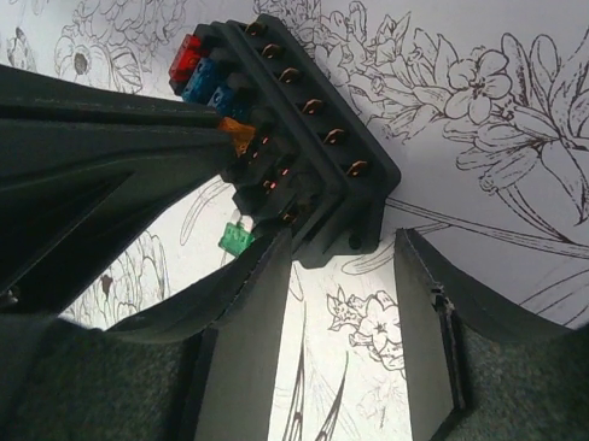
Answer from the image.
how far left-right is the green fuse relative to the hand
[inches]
1.7 left
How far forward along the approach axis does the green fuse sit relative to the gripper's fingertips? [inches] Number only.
1.3
